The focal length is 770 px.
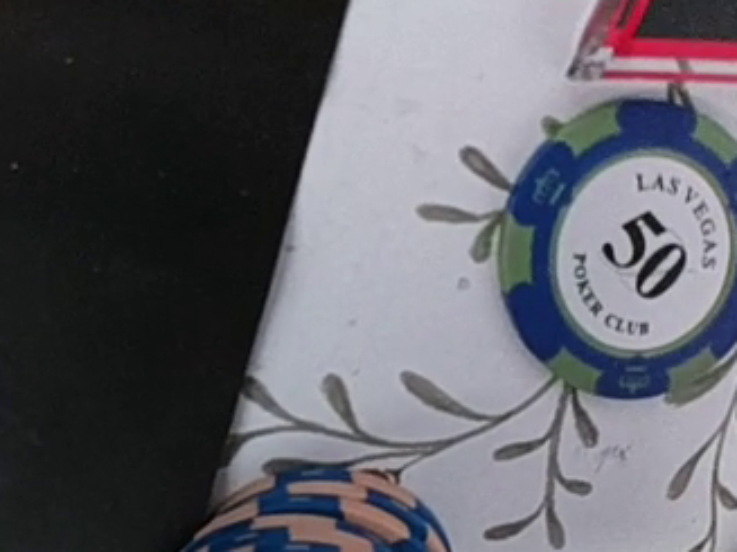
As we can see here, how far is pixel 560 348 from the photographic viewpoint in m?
0.10

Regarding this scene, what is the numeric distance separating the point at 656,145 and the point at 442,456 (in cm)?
5.0

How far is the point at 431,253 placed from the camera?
0.10 m

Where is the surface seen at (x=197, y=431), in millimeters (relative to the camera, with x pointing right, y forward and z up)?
(-22, 97, -20)

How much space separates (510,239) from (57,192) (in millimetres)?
55

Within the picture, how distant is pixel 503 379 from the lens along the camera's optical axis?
100mm

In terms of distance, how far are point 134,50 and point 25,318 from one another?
0.119 feet

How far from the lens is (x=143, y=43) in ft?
0.28

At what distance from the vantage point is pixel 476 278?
0.10 m

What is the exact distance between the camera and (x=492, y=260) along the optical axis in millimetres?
96

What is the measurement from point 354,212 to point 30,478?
57mm

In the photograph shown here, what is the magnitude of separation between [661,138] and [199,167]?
5.7 centimetres

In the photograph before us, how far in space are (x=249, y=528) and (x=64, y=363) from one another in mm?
32

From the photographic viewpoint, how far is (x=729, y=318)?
3.88 inches

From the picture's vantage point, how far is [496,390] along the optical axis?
0.10m

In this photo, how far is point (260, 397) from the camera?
9.7 cm

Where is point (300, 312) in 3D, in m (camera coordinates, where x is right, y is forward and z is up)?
(-0.008, 0.095, -0.004)

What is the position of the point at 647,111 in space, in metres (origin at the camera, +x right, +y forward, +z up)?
(0.035, 0.091, 0.021)
